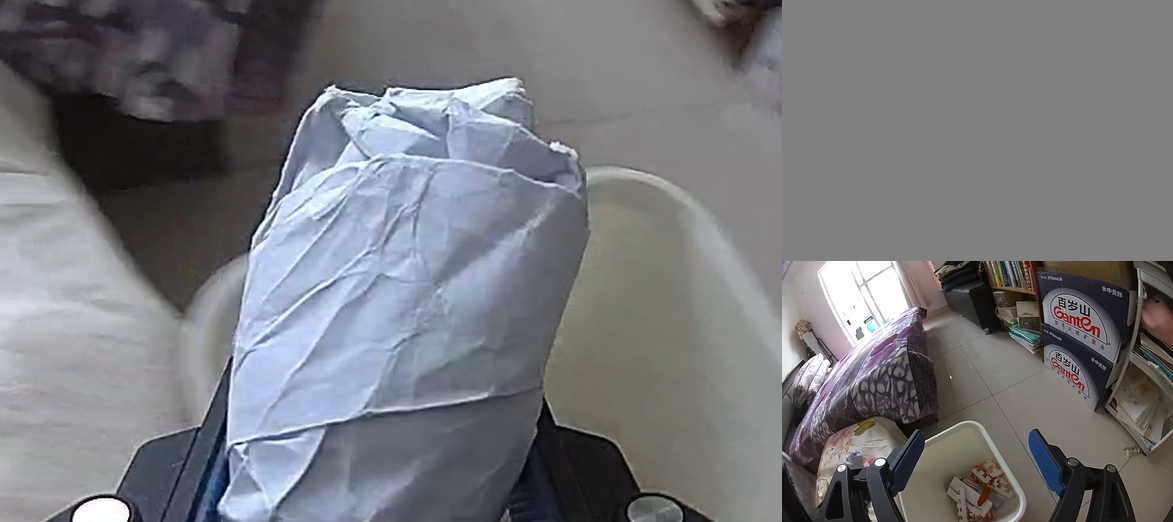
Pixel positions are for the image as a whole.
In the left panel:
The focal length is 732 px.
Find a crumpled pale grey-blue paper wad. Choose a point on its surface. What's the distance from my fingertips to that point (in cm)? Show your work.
Where the fingertips would meet: pixel (377, 389), depth ≈ 13.1 cm
Crumpled pale grey-blue paper wad: pixel (407, 340), depth ≈ 8.2 cm
Ahead = object depth - fingertip depth = 8.2 - 13.1 = -4.9 cm
Right of the fingertips ≈ 0.3 cm
Down from the fingertips ≈ -1.9 cm
Distance = √(ahead² + right² + down²) = √((-4.9)² + 0.3² + (-1.9)²) = 5.3 cm
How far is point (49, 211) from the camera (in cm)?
30.3
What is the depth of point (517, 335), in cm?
8.4
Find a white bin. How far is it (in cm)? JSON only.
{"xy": [675, 315], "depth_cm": 31.8}
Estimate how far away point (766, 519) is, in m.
0.272
